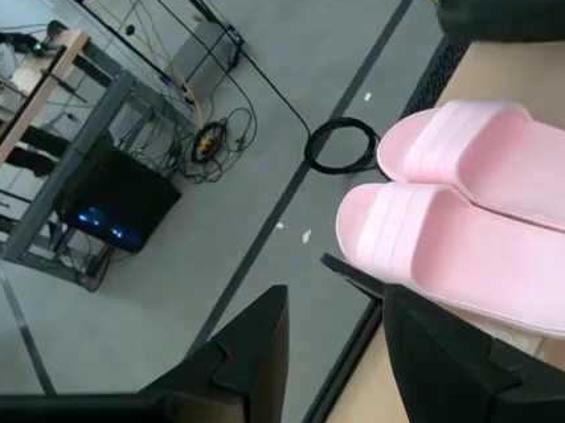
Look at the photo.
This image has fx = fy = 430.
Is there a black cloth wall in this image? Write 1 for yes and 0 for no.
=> 0
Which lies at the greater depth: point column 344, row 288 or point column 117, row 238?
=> point column 117, row 238
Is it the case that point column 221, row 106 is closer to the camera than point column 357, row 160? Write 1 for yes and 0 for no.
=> 0
